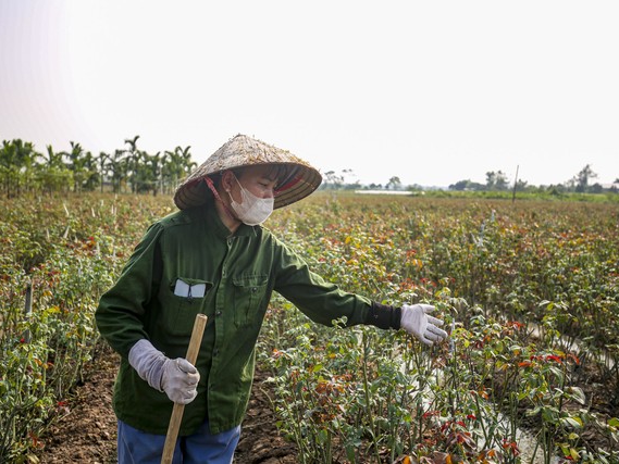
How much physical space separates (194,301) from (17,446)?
1760 millimetres

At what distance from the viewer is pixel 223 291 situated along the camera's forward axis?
1747 mm

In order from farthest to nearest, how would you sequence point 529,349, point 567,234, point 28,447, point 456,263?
point 567,234
point 456,263
point 28,447
point 529,349

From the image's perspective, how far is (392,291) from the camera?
2311 millimetres

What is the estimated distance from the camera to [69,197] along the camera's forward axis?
24.8 m

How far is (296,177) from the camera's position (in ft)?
7.14

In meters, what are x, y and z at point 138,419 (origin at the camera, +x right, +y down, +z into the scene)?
(-0.64, 0.70, 1.68)

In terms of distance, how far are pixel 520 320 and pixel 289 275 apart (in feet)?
13.1

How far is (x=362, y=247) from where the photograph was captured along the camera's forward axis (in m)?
3.52

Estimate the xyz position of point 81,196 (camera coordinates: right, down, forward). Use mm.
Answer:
(-13290, -2086, 26171)

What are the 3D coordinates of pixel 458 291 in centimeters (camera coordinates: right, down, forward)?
(170, 68, 513)

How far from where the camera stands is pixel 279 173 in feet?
6.77

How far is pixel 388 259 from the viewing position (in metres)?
4.65

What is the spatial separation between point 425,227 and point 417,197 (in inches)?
1280

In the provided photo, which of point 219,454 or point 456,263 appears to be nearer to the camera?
point 219,454

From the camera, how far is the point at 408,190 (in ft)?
208

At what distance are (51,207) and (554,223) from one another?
1272 centimetres

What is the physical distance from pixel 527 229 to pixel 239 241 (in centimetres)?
590

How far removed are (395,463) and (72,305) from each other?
9.71ft

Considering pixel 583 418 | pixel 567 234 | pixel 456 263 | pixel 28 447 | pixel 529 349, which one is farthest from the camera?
pixel 567 234

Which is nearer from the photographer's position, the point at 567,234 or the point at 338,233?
the point at 338,233

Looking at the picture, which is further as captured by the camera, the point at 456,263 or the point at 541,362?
the point at 456,263

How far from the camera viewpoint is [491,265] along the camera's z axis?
15.1ft
